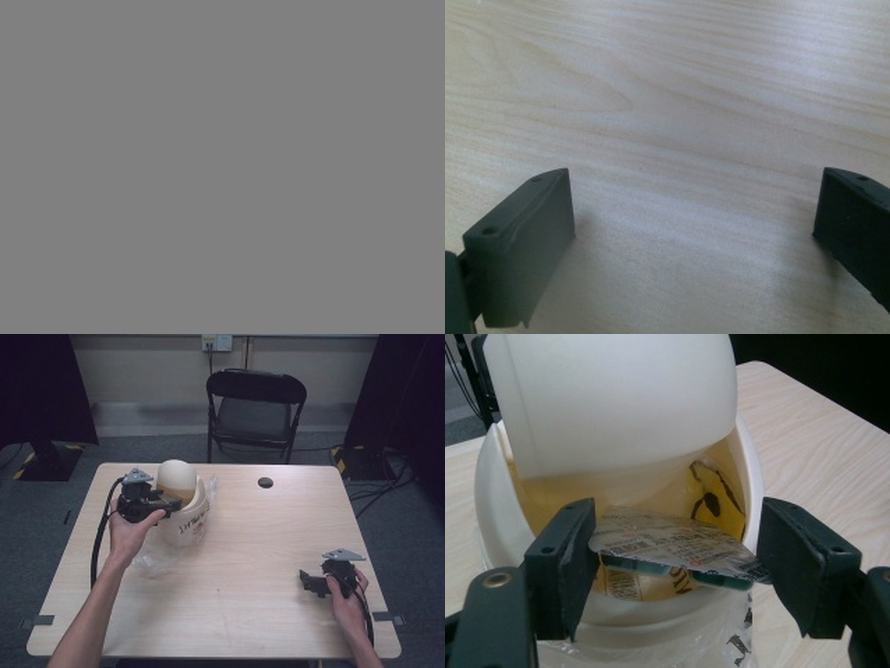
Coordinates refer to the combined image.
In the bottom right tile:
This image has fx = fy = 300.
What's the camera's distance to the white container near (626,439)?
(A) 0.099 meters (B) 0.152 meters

A

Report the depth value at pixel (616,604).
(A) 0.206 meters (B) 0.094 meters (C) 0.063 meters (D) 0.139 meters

B

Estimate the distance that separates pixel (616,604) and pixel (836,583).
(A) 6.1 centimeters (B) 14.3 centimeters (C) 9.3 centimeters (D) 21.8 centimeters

A

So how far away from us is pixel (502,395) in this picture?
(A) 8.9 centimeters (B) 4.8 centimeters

A

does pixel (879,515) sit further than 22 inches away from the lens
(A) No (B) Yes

A

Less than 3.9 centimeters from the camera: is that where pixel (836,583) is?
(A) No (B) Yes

A

